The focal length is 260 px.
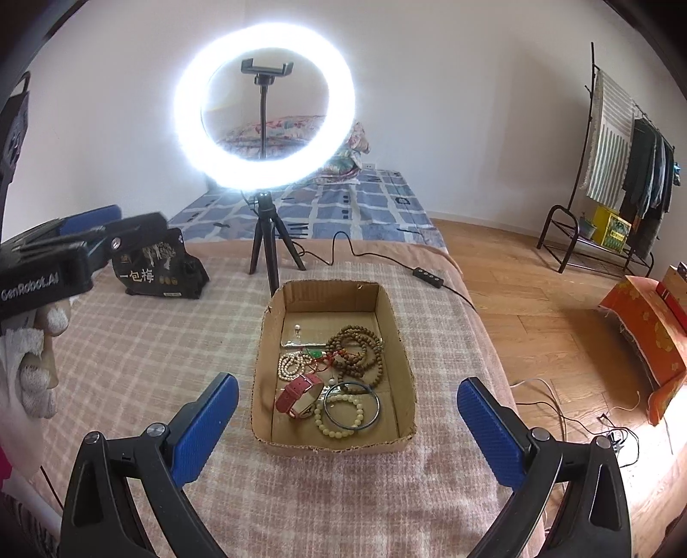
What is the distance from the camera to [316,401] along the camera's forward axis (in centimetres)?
31.7

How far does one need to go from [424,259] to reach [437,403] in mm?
386

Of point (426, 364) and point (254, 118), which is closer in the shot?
point (426, 364)

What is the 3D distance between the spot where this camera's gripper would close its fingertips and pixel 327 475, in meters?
0.206

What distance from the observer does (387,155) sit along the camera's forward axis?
1502mm

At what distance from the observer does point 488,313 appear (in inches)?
38.95

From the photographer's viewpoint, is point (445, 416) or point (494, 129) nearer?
point (445, 416)

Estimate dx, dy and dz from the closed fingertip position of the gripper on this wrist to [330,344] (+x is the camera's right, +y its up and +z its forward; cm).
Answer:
(-2.3, -3.3, 26.2)

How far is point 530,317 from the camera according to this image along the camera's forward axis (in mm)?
971

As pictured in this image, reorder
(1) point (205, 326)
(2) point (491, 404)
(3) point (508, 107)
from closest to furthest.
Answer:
(2) point (491, 404) < (1) point (205, 326) < (3) point (508, 107)

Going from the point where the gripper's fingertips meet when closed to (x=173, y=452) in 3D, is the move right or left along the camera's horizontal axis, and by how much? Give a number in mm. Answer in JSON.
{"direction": "left", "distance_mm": 52}

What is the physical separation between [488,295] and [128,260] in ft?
4.304

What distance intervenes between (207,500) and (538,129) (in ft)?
7.480

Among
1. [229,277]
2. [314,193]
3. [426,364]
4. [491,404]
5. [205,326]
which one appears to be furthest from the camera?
[314,193]

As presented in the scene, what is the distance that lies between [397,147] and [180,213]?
1307 millimetres

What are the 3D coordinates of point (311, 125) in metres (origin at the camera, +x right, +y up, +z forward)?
(-0.151, 0.760, 0.976)

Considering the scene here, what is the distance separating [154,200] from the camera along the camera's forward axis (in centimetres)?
75.8

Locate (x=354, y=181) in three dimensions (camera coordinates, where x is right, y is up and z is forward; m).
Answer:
(0.044, 0.573, 1.210)

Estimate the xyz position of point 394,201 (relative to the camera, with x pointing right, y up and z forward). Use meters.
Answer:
(0.202, 0.400, 1.030)

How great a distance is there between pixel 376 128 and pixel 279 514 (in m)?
1.764

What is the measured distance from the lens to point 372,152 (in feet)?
4.895

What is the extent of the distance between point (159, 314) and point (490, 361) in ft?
2.046

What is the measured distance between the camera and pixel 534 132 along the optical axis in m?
1.203

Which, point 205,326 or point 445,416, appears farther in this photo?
point 205,326

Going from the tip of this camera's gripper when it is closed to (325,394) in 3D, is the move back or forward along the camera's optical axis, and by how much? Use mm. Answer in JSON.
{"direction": "forward", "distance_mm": 194}

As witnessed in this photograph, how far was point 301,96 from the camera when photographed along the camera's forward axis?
1.224m

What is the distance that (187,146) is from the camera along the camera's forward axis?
300 millimetres
